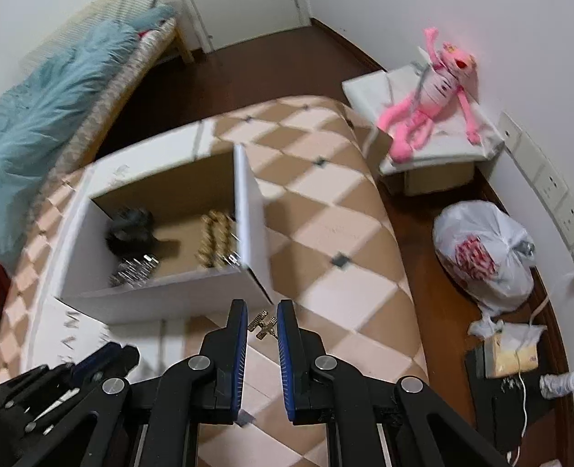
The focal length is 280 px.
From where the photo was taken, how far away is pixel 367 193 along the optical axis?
26.4 centimetres

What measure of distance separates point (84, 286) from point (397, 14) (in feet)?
3.914

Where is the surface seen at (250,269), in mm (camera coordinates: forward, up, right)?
(168, -22, -22)

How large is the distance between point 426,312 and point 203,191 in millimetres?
578

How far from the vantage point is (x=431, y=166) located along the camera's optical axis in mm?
621

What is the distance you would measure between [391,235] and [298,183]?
0.109 m

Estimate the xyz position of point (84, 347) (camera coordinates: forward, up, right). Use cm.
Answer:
(22.2, -12.2, -21.2)

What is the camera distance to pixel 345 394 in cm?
6.2

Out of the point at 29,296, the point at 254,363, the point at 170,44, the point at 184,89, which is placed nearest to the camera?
the point at 254,363

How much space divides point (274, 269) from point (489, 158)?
2.298 feet

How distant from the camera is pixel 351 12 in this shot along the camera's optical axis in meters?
1.136

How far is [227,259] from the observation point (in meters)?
0.246

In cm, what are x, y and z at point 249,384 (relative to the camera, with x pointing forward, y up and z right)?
(18.7, -11.2, -2.6)

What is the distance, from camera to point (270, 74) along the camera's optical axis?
4.710ft

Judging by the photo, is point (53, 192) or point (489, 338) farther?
point (489, 338)

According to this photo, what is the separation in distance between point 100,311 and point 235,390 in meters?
0.204

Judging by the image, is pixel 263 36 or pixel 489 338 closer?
pixel 489 338

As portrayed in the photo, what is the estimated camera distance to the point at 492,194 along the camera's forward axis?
0.647 metres

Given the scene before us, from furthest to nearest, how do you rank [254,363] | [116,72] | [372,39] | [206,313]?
[372,39], [116,72], [206,313], [254,363]

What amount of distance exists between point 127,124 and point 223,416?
74.70 inches

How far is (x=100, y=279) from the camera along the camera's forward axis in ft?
0.791

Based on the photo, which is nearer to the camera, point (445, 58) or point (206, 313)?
point (206, 313)

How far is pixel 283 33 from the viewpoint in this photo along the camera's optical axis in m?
1.909
